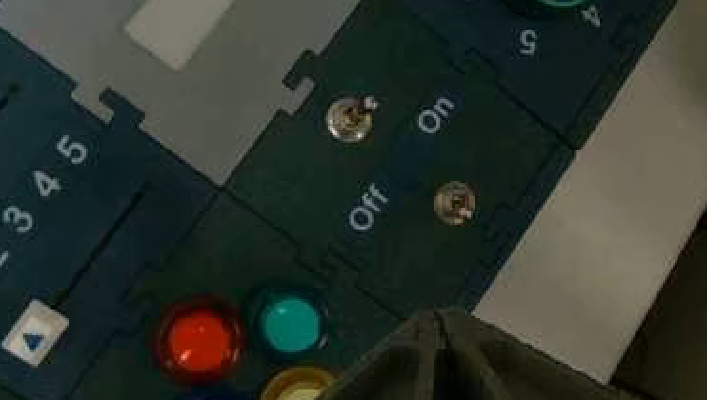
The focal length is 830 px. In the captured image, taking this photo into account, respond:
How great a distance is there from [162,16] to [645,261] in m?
0.291

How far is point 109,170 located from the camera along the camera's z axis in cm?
30.0

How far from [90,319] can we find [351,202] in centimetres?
10.4

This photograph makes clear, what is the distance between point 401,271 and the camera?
0.326 meters

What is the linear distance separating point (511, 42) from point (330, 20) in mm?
76

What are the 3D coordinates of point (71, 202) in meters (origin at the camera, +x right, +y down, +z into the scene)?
(-0.100, 0.001, 0.297)

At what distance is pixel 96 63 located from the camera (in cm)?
30.0

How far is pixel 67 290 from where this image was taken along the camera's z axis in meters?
0.297

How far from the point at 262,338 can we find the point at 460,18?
0.148m

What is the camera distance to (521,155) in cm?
33.8

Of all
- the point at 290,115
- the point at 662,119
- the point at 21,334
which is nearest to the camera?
the point at 21,334

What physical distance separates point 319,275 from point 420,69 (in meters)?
0.091

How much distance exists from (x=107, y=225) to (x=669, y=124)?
311 mm

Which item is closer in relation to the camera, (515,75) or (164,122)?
(164,122)

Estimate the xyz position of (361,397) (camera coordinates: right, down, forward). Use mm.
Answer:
(1, 24, 100)

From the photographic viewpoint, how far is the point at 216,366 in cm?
30.1

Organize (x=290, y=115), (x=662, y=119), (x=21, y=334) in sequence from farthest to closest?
(x=662, y=119)
(x=290, y=115)
(x=21, y=334)

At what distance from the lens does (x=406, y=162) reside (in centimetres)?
32.7

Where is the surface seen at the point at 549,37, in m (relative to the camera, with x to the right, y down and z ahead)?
(0.082, -0.068, 0.341)

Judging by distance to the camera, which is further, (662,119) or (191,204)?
(662,119)

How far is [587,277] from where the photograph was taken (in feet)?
1.448

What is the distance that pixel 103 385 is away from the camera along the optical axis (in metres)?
0.299

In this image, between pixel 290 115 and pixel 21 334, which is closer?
pixel 21 334
